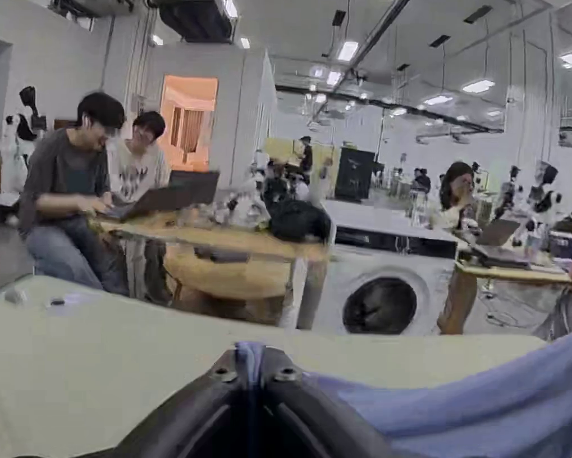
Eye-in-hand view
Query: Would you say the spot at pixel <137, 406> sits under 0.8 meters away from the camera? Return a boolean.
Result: true
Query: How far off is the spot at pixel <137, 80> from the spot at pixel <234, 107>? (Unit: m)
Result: 1.97 meters
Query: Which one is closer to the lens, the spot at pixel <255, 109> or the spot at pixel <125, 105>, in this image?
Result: the spot at pixel <125, 105>
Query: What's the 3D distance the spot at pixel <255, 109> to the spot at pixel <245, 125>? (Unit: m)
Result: 0.38 meters
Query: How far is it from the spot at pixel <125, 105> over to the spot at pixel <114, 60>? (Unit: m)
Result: 0.92 meters
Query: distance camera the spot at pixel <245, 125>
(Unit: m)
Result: 5.89 meters
